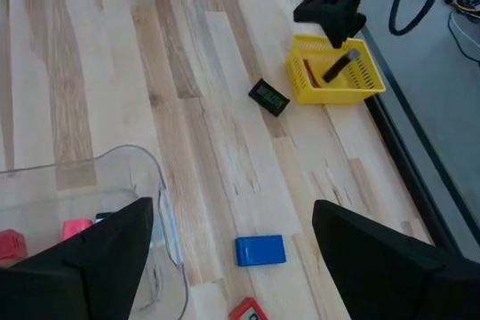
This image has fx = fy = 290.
Which way should the red block at column 69, row 226 be pushed to move it toward the nearest side edge of the photo, left or right?
left
Filling the blank in 'the red block at column 69, row 226 is to the ___ of the blue block at column 259, row 250', which word makes it true, left or right?
left
